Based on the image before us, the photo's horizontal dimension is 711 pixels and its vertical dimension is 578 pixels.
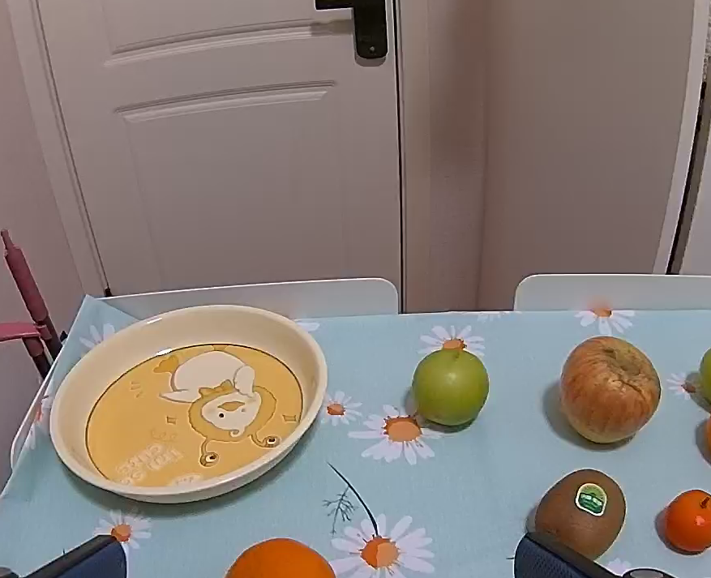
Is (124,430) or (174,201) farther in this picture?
(174,201)

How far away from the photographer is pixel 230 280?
59.53 inches

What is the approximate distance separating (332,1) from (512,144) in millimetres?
462

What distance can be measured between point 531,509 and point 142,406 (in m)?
0.291

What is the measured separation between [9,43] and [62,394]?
3.588 feet

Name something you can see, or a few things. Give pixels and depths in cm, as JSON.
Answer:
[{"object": "large red-yellow apple", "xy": [608, 390], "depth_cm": 36.1}, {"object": "kiwi", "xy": [579, 513], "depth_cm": 30.0}, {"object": "white door", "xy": [213, 68], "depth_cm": 123.9}]

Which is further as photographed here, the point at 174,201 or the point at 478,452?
the point at 174,201

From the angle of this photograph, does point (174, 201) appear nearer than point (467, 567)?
No

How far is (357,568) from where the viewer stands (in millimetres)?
316

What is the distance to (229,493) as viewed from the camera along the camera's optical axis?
1.203 feet

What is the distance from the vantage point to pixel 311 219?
1439 millimetres

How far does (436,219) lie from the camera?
4.753ft

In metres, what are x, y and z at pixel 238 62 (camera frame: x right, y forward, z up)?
(-0.242, 1.234, 0.498)

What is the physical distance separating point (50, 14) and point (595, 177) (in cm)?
114.8

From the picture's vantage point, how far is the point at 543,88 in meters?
0.908

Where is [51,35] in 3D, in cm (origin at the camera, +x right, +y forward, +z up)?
(-65.8, 115.5, 60.3)

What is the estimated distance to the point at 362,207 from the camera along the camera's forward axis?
1.424 metres

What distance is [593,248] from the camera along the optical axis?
0.771 meters
